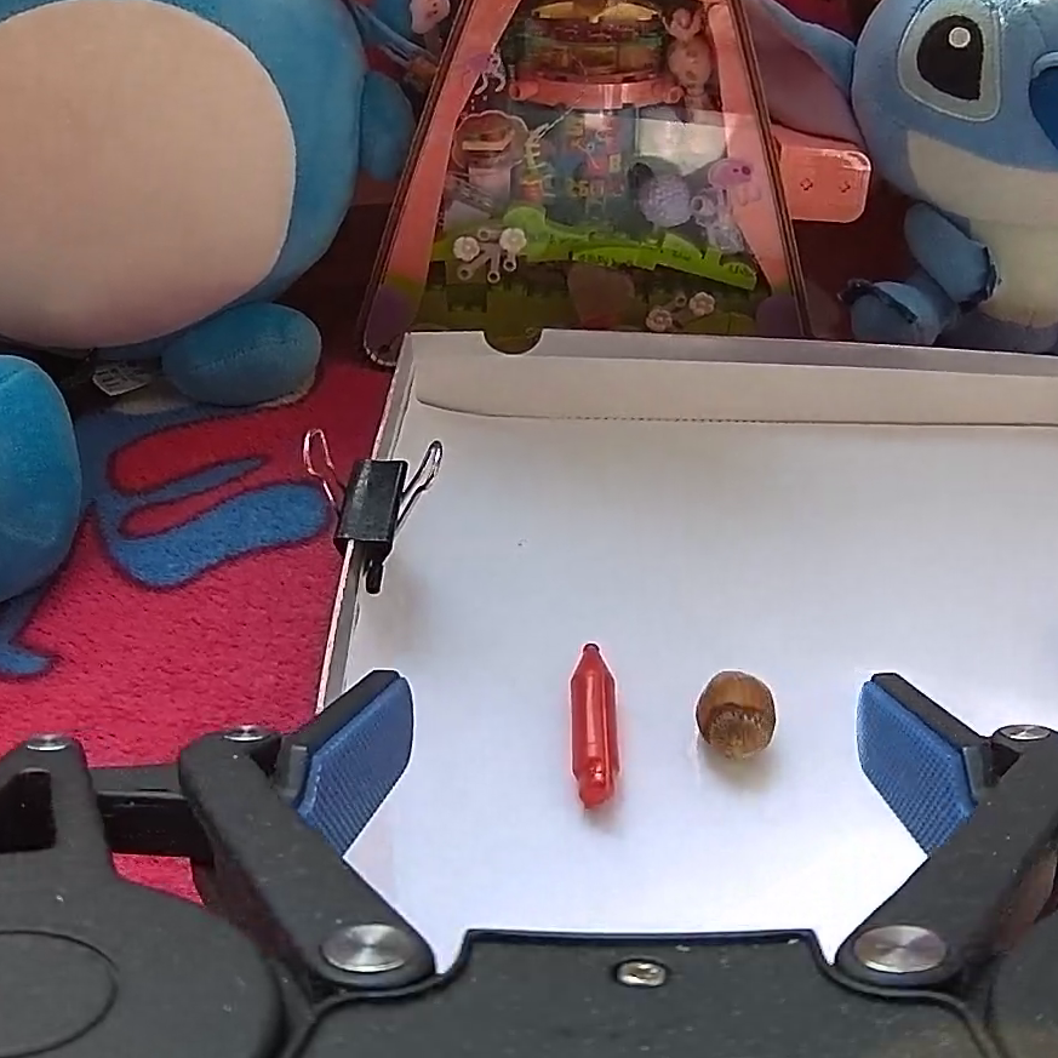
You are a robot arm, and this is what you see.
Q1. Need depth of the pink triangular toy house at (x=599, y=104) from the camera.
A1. 31.6 centimeters

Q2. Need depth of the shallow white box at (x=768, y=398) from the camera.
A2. 32.9 centimeters

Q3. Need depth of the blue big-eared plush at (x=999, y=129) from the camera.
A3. 31.2 centimeters

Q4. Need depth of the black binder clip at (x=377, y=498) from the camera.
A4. 23.1 centimeters

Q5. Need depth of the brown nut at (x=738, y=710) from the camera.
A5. 21.2 centimeters

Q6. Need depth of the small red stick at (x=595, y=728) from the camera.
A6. 21.0 centimeters

